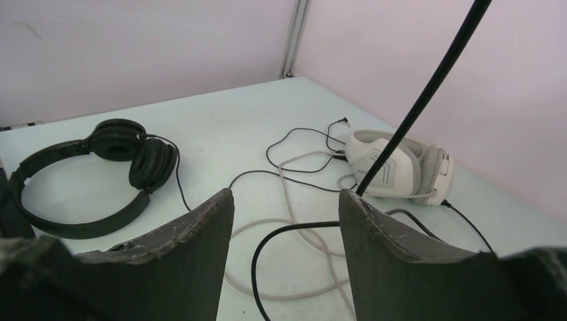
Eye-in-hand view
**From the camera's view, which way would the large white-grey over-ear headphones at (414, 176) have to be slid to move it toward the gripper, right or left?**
Left

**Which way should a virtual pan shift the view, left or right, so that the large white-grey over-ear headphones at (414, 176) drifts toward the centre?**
Right

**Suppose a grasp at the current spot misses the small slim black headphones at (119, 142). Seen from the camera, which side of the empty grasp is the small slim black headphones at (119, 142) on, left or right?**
Left

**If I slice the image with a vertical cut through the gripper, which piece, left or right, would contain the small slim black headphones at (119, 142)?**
Left

